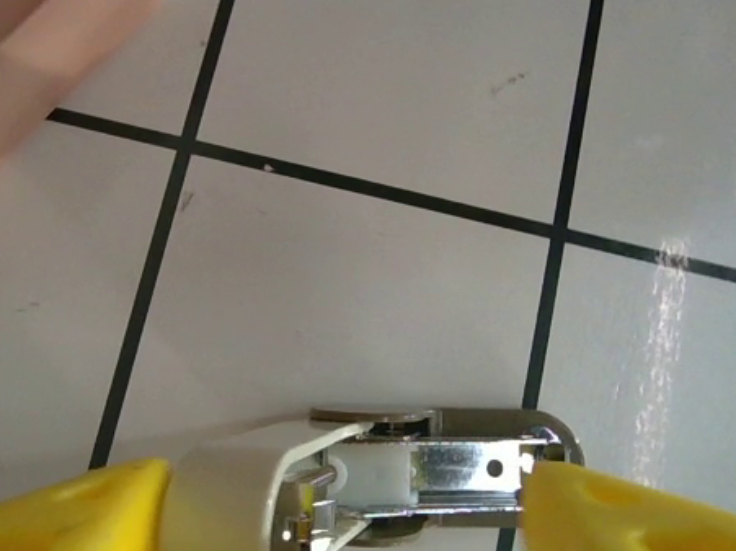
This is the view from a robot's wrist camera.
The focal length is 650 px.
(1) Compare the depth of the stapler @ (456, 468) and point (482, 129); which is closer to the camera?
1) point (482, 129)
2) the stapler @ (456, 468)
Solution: 2
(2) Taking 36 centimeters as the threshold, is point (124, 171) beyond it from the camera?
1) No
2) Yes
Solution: 1
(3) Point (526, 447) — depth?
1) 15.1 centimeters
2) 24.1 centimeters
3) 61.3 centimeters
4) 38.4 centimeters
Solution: 1
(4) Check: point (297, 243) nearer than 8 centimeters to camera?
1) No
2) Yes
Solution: 1
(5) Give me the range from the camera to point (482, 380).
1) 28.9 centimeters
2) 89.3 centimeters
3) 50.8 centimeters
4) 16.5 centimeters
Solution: 4
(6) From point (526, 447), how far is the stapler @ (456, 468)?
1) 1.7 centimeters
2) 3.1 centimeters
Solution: 1
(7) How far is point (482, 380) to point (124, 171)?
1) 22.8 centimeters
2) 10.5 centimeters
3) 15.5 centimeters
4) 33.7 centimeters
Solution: 2
